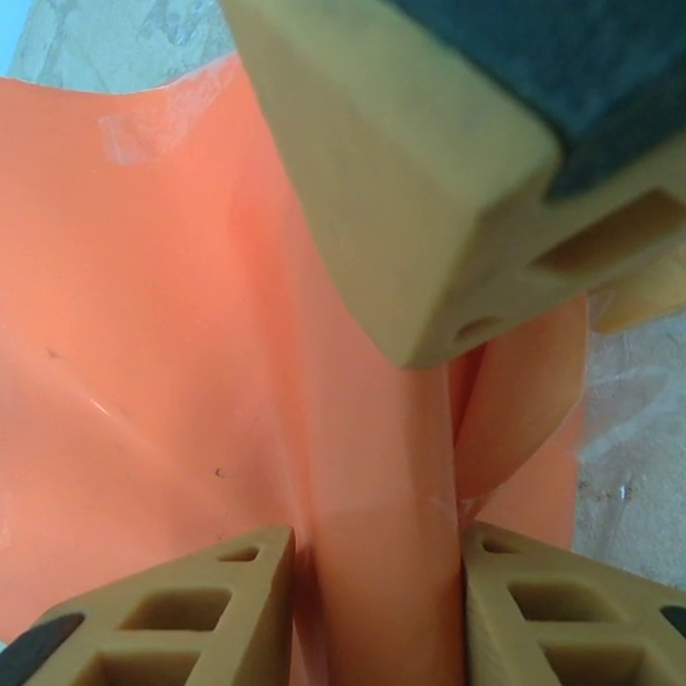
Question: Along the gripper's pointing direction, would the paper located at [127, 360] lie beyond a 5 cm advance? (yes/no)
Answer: No

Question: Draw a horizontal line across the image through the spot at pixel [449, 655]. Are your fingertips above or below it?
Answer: The fingertips appear above the spot at pixel [449, 655] in the image.

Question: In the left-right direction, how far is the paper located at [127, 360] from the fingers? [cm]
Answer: Close to 5.1 cm to the left.

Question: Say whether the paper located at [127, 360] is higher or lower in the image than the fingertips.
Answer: The paper located at [127, 360] is higher in the image.

